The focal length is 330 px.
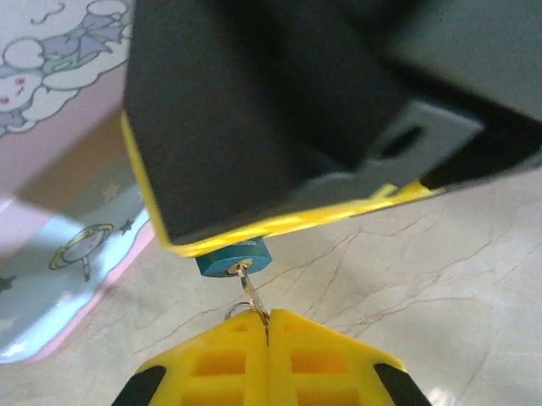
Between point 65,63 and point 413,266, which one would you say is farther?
point 413,266

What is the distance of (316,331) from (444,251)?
0.334 ft

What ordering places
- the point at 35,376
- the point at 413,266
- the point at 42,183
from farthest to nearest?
the point at 413,266
the point at 35,376
the point at 42,183

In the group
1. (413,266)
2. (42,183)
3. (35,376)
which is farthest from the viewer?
(413,266)

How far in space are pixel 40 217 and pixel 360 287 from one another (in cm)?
11.7

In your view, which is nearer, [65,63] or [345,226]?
[65,63]

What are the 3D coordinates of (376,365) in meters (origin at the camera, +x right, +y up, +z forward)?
(0.021, -0.031, 0.063)

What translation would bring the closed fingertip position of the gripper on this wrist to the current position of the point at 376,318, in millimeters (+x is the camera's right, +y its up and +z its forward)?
(44, -12, 43)

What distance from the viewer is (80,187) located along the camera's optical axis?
3.40 inches

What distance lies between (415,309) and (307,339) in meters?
0.085

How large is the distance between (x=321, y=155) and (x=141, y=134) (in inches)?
1.53

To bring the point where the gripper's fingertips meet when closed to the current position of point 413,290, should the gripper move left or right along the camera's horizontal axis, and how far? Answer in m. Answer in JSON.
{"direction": "right", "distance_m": 0.062}

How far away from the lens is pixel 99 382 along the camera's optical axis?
0.386ft

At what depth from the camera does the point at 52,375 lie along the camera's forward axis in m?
0.118

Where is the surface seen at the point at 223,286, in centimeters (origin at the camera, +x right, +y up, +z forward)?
(-1.7, -3.4, 13.6)

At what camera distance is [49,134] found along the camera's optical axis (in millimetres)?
77

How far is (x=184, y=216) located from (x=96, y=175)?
0.163 feet

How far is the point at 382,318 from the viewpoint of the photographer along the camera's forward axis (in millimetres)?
135

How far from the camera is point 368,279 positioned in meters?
0.142

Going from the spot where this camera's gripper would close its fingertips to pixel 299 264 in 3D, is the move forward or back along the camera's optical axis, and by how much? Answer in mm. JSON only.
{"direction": "forward", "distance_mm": 50}

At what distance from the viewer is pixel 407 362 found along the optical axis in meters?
0.129

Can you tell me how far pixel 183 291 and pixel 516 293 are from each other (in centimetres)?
14.4

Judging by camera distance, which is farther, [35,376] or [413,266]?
[413,266]

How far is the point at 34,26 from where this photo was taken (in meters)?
0.091

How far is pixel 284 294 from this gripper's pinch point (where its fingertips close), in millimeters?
45

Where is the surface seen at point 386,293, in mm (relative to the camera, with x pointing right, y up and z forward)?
(51, -38, 140)

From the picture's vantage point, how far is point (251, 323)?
0.269 feet
